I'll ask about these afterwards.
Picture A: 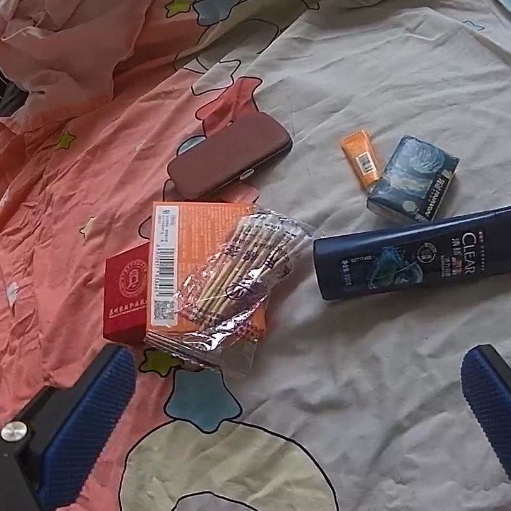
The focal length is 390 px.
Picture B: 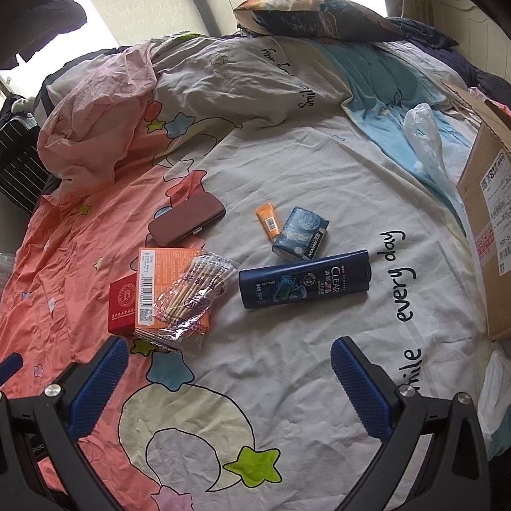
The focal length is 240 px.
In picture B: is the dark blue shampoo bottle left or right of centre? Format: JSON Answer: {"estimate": "right"}
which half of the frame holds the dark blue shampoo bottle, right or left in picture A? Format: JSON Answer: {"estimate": "right"}
